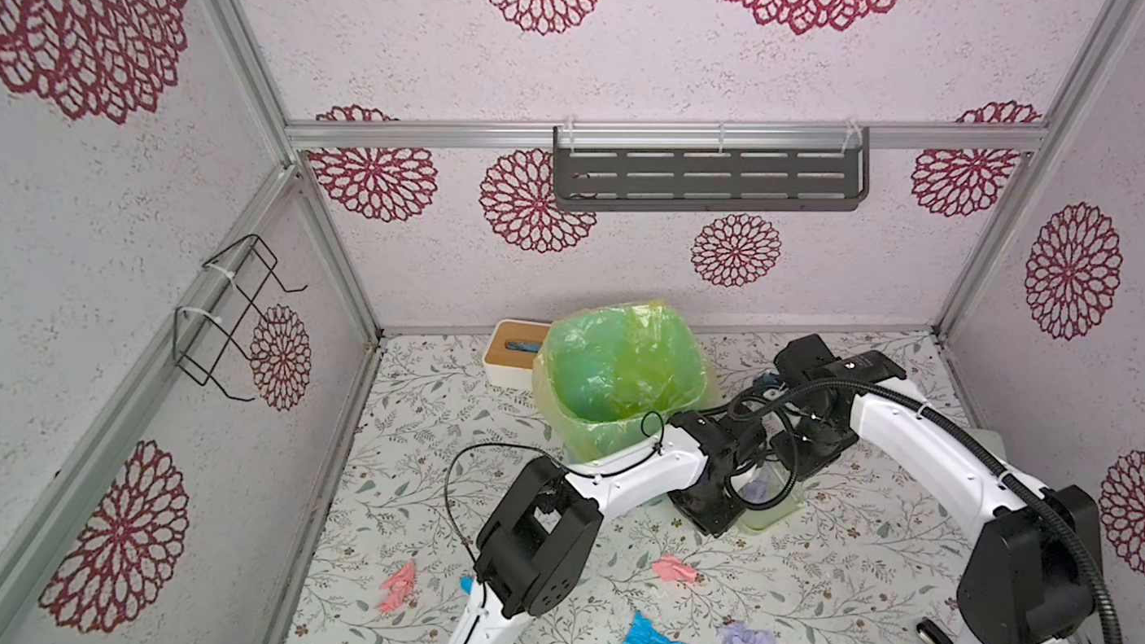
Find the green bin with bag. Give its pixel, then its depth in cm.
(609, 378), 98.3 cm
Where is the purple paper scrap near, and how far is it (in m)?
(744, 642), 0.837 m
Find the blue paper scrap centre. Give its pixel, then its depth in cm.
(641, 633), 86.1 cm
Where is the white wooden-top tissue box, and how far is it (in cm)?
(511, 348), 115.3 cm
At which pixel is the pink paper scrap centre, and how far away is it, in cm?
(669, 567), 90.6 cm
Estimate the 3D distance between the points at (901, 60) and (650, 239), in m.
0.476
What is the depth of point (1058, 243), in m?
0.966
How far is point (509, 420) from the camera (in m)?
1.100
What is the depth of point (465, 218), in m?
1.075
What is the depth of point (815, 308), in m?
1.263
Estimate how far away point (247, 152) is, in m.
0.887
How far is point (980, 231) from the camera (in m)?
1.110
